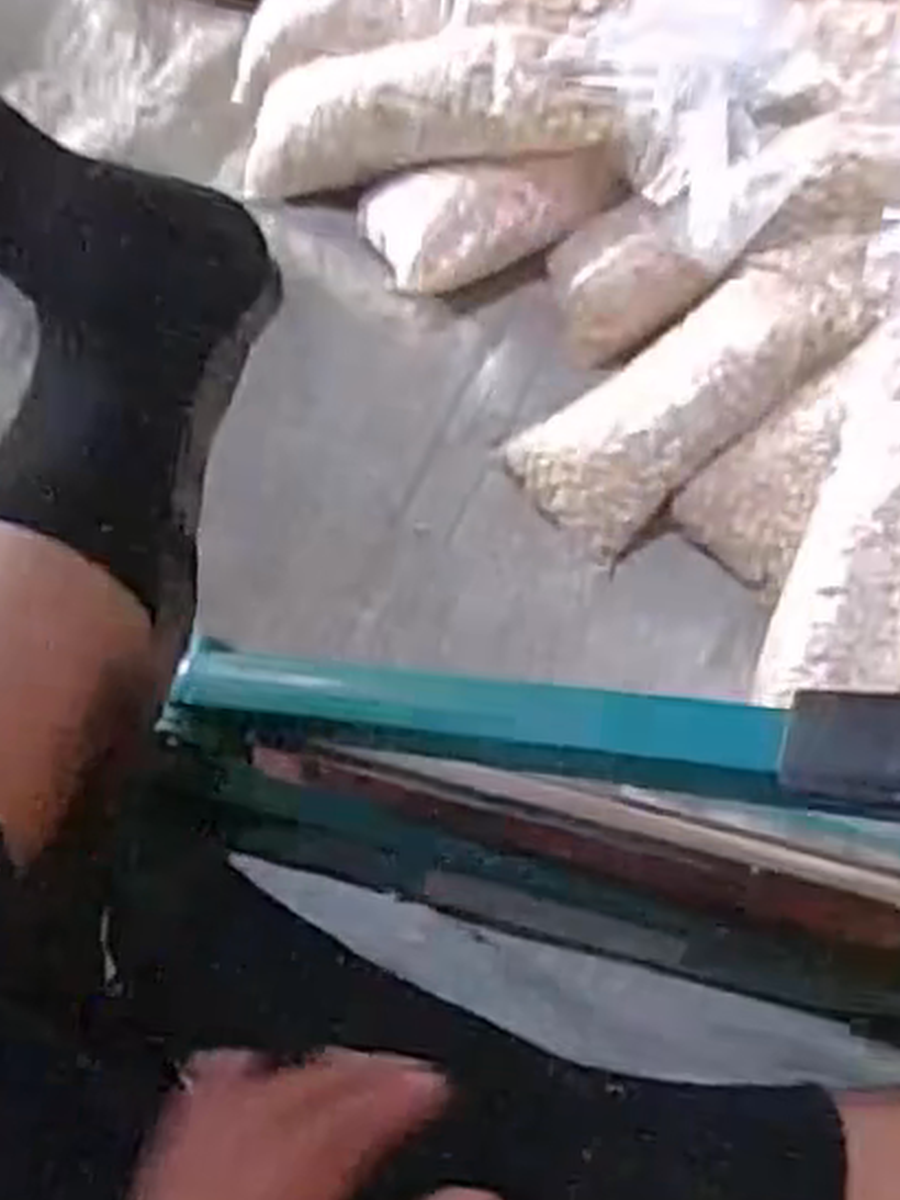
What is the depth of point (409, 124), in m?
0.709
